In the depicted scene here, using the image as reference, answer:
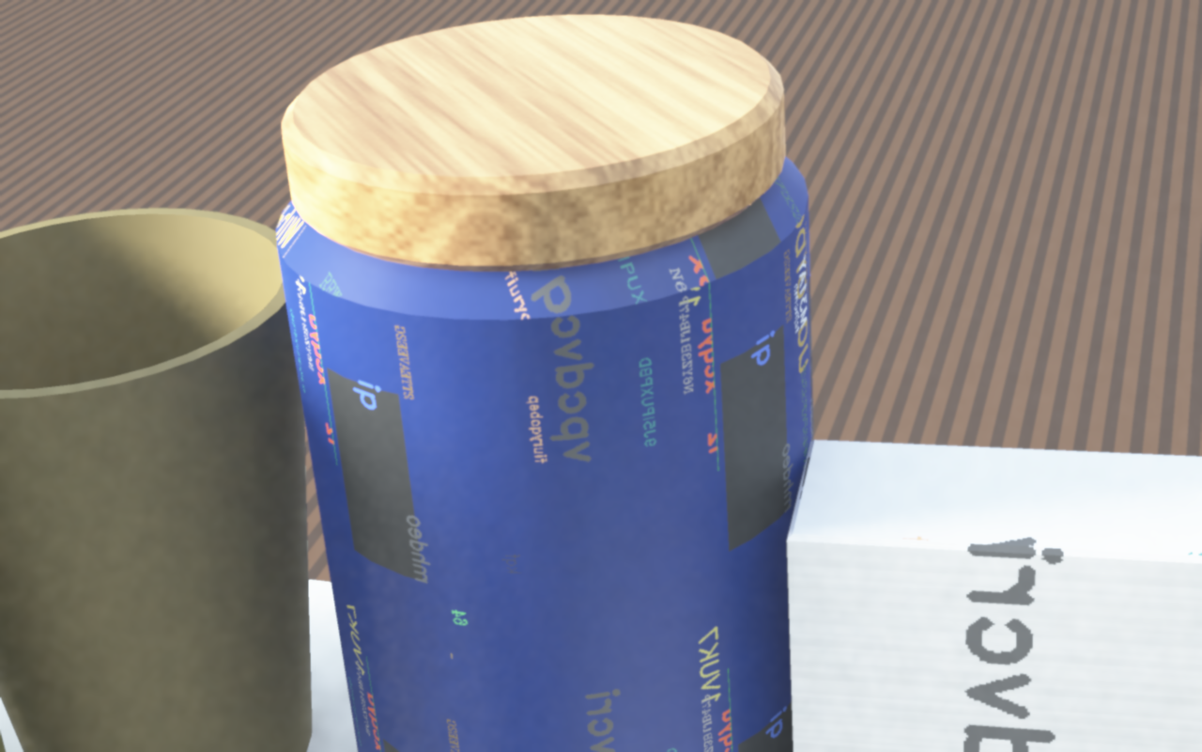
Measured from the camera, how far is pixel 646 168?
280 mm

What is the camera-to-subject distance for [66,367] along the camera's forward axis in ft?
1.323

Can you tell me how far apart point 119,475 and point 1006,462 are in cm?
15.1

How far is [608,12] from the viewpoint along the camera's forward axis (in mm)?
3012

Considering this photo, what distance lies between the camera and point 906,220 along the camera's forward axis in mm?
2220

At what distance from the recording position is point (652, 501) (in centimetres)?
29.9

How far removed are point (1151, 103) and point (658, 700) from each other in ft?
7.622

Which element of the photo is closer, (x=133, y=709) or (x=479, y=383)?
(x=479, y=383)

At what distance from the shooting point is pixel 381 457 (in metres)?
0.302

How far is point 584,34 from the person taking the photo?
334 millimetres

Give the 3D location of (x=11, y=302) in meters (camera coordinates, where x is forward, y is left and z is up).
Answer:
(0.394, 0.119, 0.015)

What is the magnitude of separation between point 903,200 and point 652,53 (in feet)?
6.514

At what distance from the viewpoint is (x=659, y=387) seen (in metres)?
0.291

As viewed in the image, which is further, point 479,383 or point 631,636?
point 631,636

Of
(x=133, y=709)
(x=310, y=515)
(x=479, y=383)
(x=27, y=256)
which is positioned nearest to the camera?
(x=479, y=383)

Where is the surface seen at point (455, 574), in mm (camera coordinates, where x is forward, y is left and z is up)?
(306, 23, -31)

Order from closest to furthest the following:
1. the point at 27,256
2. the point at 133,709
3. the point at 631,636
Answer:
the point at 631,636 < the point at 133,709 < the point at 27,256

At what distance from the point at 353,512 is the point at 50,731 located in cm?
9.9

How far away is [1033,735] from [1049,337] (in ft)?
5.488

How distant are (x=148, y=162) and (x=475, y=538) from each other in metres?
2.356

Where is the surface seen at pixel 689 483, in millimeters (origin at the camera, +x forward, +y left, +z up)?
(301, -14, -17)

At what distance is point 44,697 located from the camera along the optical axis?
1.206 feet

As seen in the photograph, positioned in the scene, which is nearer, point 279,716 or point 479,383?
point 479,383
